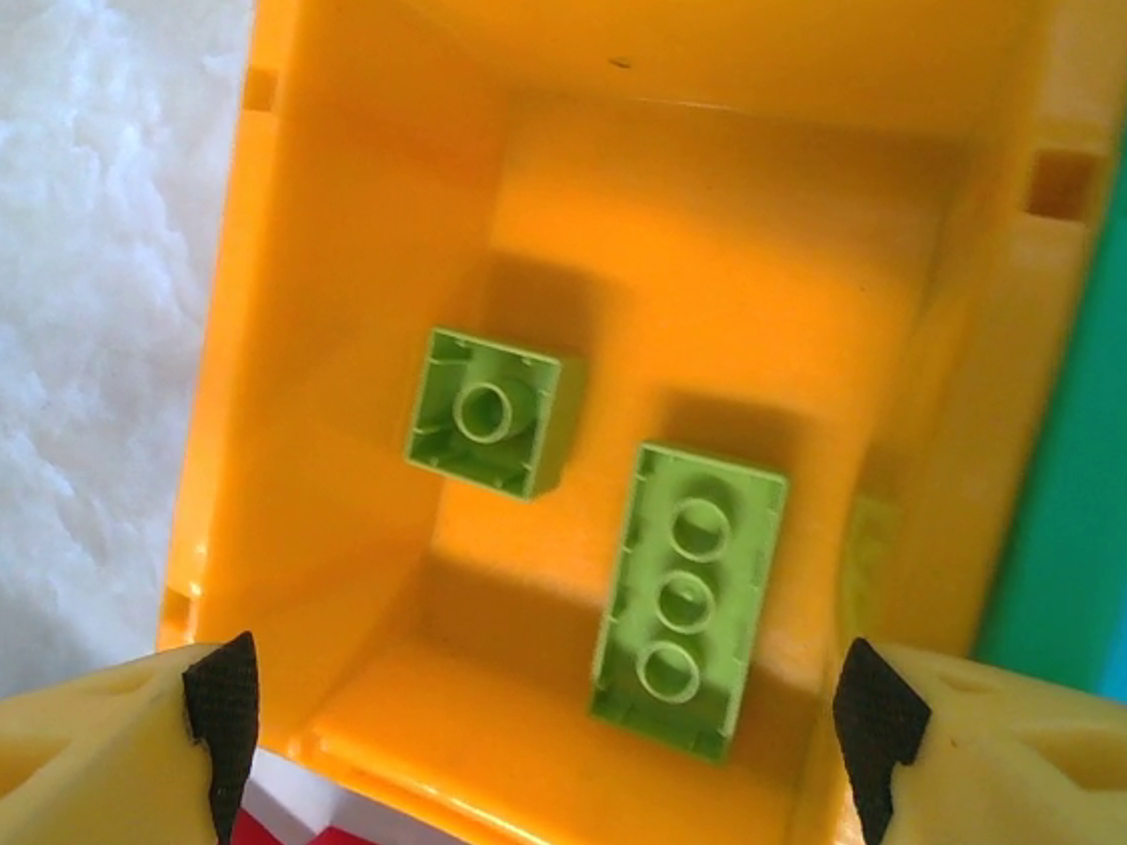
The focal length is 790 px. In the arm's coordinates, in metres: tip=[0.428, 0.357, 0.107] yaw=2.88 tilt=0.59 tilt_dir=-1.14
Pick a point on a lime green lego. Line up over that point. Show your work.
Lime green lego: at (703, 517)
Where the gripper would land: (689, 551)
Error right in the picture ≈ 0.003 m
Error up in the picture ≈ 0.007 m
Picture right, in the arm's axes = (cos(yaw), sin(yaw)) = (cos(2.88), sin(2.88)) = (-0.966, 0.259)
Picture up, in the arm's axes = (-sin(yaw), cos(yaw)) = (-0.259, -0.966)
Move = error right * picture right + error up * picture up = 0.003 * (-0.966, 0.259) + 0.007 * (-0.259, -0.966) = (-0.005, -0.006) m
Goal = tip + move = (0.428, 0.357) + (-0.005, -0.006) = (0.423, 0.351) m
Distance to move = sqrt((-0.005)^2 + (-0.006)^2) = 0.008 m
Already lined up (within 0.02 m)? 0.008 < 0.02, so yes
